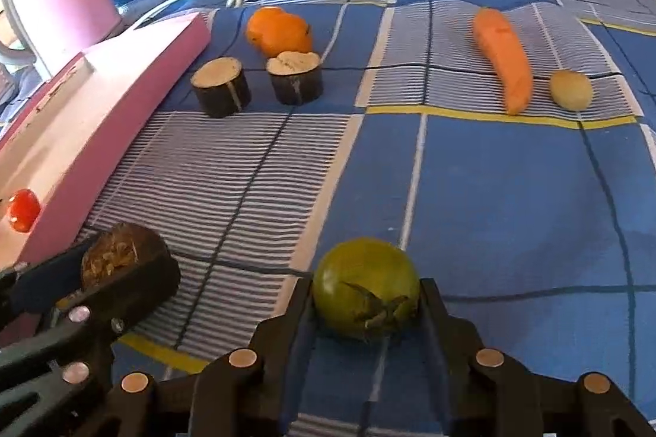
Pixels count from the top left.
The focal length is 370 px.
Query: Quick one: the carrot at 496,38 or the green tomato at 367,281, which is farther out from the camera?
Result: carrot
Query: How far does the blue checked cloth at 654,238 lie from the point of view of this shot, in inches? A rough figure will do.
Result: 5
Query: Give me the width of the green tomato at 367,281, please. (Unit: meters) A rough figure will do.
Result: 0.03
